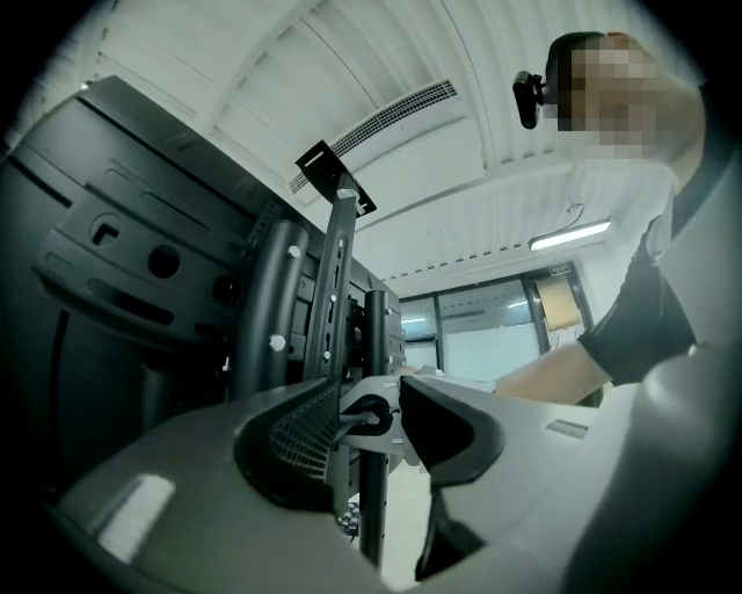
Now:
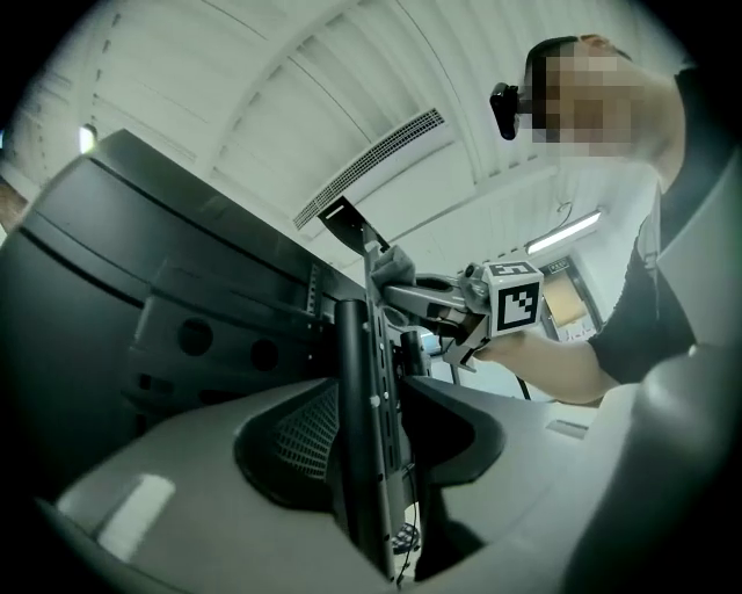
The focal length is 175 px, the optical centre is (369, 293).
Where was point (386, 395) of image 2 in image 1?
[327, 355]
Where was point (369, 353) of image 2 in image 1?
[288, 279]
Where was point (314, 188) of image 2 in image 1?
hidden
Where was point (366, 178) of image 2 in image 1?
[369, 143]
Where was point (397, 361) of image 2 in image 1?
[354, 322]
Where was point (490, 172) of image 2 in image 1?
[503, 158]
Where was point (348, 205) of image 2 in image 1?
[328, 152]
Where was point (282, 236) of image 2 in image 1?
[250, 175]
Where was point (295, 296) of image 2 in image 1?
[247, 231]
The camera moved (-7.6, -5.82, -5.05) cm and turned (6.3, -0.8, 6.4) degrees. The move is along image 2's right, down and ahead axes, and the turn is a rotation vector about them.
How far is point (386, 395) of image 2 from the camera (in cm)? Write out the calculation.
In image 1: (327, 355)
Lens distortion: too large to triangulate
Estimated depth ~ 28.9 cm
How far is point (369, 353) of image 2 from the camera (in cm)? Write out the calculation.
In image 1: (288, 279)
Lens distortion: small
Corrected for the turn = (288, 279) rotated by (-6.3, 0.8, -6.4) degrees = (291, 307)
Shift in x = 291 - 369 = -78 px
Pixels from centre = 291 - 369 = -78 px
Depth = (focal length * move right - pixels from centre * move ahead) / shift = (175 * (-7.6) - (-78) * (-5.05)) / (-78) = (-1330 - 393.9) / (-78) = -1723.9 / (-78) = 22.1 cm
